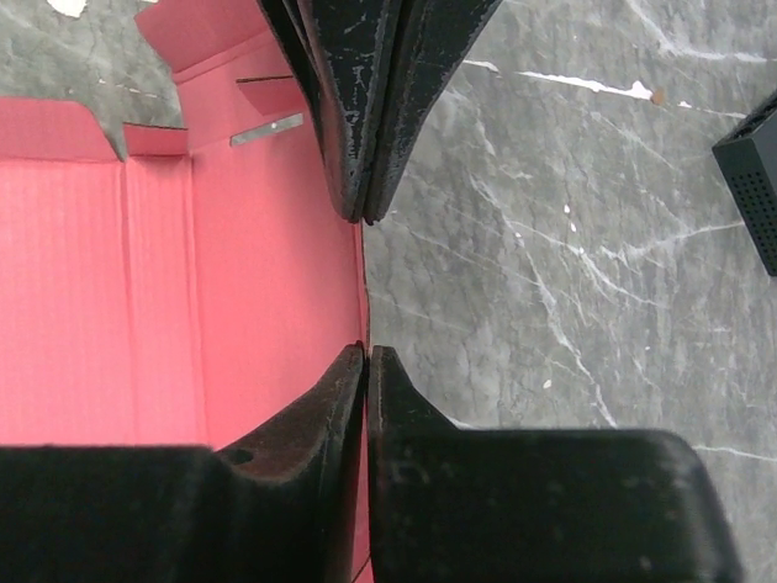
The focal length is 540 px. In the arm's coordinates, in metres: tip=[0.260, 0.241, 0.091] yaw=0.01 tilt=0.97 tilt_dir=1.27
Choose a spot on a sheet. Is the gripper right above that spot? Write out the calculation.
Sheet: at (43, 271)
Where the gripper would land: (297, 343)
Gap right in the image ≈ -0.093 m
Gap up in the image ≈ 0.027 m
Image right, in the arm's axes = (cos(yaw), sin(yaw)) = (cos(0.01), sin(0.01)) = (1.000, 0.010)
Image up, in the arm's axes = (-sin(yaw), cos(yaw)) = (-0.010, 1.000)
Move = gap right × image right + gap up × image up = -0.093 × (1.000, 0.010) + 0.027 × (-0.010, 1.000) = (-0.093, 0.026) m
New position = tip + move = (0.260, 0.241) + (-0.093, 0.026) = (0.167, 0.267) m
Distance to move = √((-0.093)² + 0.026²) = 0.097 m
Lined up (within 0.02 m)? 0.097 ≥ 0.02, so no
